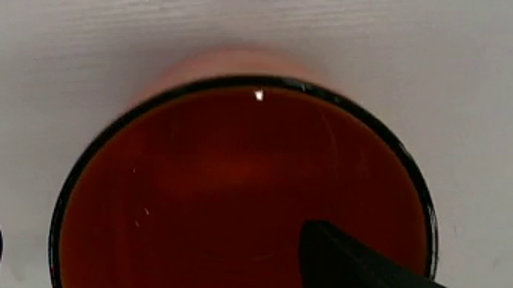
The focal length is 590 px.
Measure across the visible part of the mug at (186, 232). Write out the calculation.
True size ≈ 8.8 cm
Edge pixels: (51, 224), (435, 248)
Apparent size = √((435 - 51)² + (248 - 224)²) = 385 px
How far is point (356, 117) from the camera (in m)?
0.124
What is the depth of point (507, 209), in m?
0.211
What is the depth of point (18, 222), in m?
0.232
